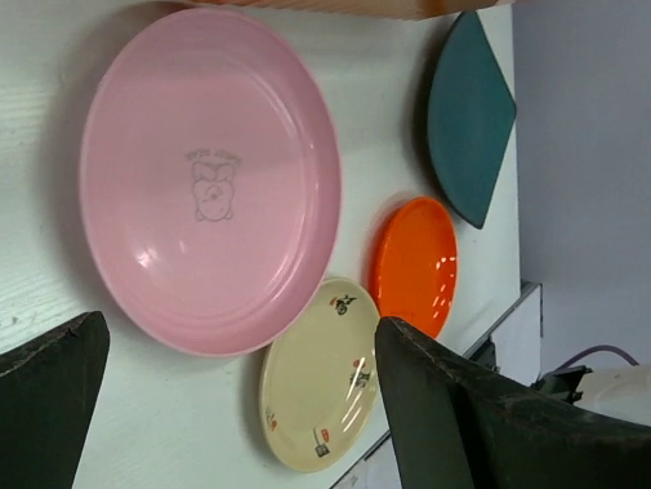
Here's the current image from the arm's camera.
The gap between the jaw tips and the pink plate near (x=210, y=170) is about 180 millimetres.
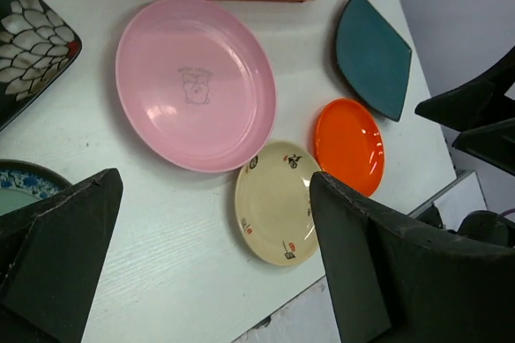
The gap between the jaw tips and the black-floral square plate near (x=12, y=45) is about 252 millimetres.
